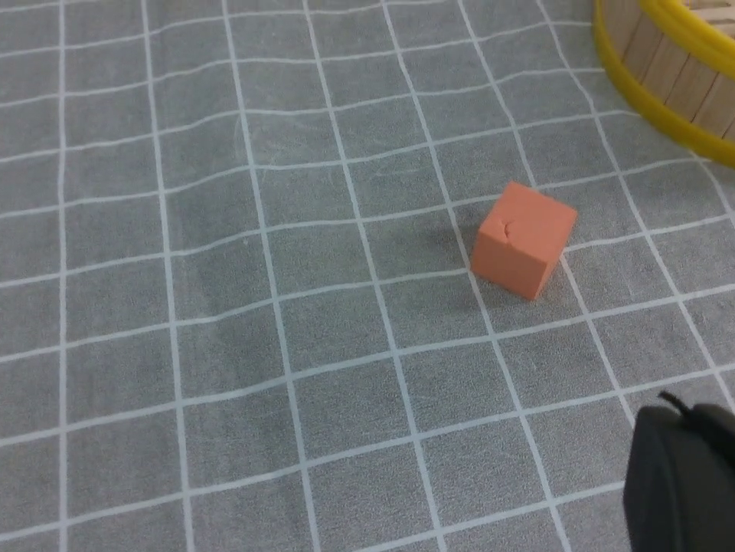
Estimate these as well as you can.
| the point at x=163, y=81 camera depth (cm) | 40.6 |
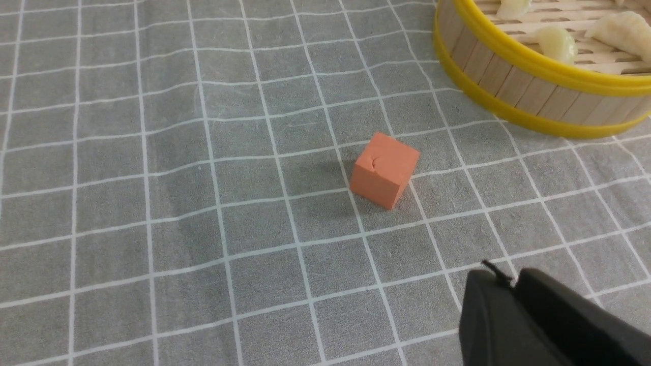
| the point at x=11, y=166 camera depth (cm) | 32.9 |
